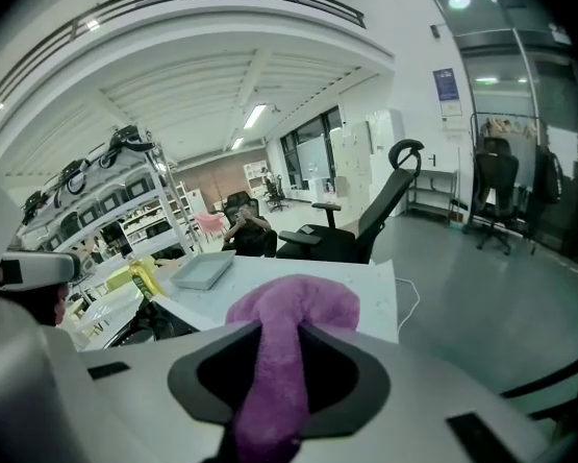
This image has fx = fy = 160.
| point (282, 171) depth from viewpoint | 5600 mm. |
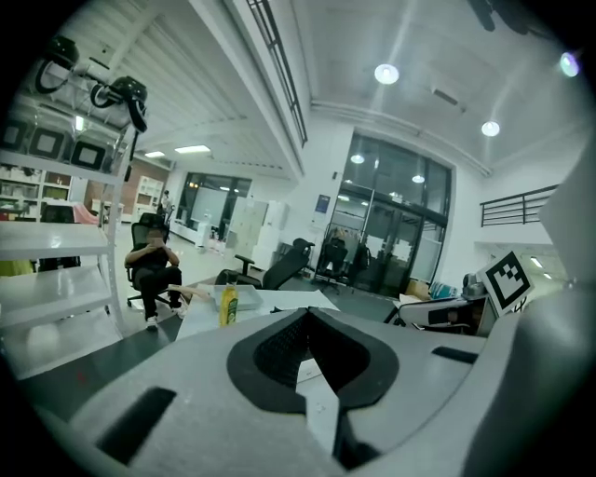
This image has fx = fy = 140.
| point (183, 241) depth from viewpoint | 3790 mm. |
